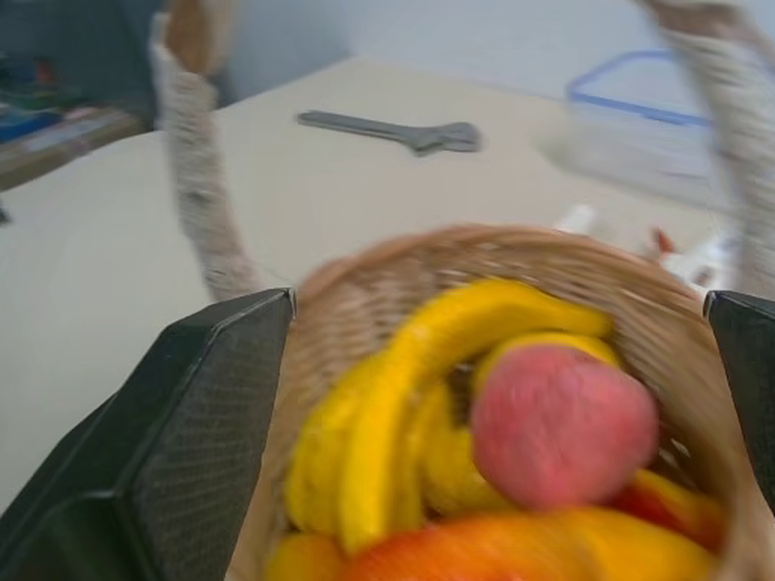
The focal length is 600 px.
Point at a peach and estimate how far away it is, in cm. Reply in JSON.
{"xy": [562, 425], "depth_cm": 19.8}
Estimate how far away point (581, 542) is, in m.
0.171
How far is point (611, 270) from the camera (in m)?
0.283
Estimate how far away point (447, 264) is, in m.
0.289
